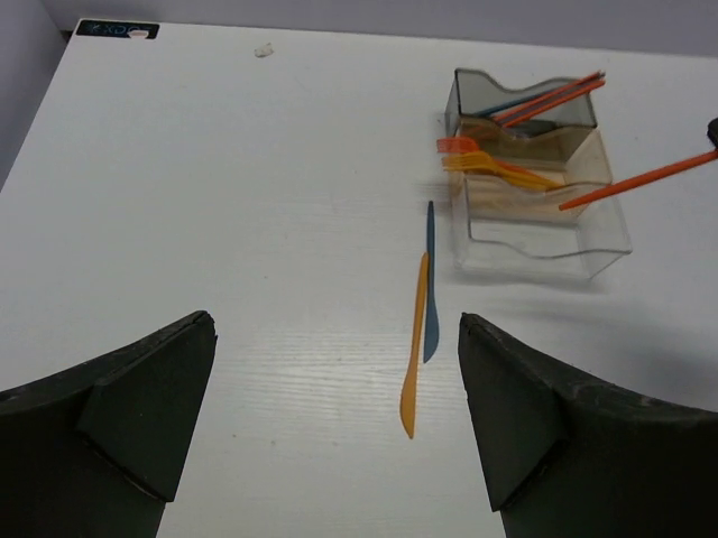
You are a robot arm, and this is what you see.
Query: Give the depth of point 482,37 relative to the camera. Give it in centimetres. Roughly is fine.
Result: 65 centimetres
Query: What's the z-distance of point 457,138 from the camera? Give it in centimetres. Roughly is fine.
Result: 47 centimetres
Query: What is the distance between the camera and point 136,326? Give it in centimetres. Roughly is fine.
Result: 42 centimetres
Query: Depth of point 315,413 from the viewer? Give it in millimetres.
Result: 396 millimetres
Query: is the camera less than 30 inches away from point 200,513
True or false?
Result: true
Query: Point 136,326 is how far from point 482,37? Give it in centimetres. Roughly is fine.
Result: 61 centimetres
